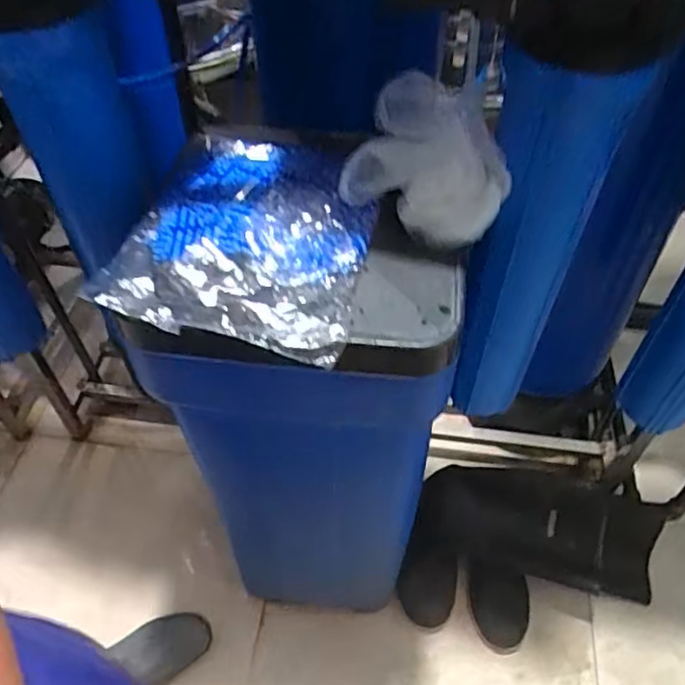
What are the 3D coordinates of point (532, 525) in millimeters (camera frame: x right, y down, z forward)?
(352, 340, 1155)

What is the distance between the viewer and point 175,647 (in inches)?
42.09

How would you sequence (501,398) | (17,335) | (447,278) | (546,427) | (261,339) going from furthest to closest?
(546,427) → (17,335) → (501,398) → (447,278) → (261,339)

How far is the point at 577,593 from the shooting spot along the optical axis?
1.157 meters

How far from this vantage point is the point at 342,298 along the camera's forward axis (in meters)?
0.566

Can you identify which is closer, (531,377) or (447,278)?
(447,278)

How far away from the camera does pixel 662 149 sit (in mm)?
779

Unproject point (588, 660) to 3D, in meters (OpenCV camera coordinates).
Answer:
(0.433, 0.561, 1.096)

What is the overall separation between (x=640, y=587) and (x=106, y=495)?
113.2cm

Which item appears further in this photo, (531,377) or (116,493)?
(116,493)

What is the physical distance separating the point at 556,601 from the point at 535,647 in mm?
92

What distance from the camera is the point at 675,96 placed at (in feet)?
2.294

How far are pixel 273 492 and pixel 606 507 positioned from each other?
0.648 m

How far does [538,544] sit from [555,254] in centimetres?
67.8

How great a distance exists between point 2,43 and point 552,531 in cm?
109.7

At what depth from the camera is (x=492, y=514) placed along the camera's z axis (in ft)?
3.873

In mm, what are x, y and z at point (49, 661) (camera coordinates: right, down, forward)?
(-327, 356, 694)

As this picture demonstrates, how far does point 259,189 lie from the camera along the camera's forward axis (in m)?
0.624

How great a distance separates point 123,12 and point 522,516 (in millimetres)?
1014

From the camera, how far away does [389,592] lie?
3.747ft

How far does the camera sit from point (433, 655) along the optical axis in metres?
1.124

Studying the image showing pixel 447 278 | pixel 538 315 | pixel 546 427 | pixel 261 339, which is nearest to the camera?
pixel 261 339

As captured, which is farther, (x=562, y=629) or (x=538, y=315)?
(x=562, y=629)
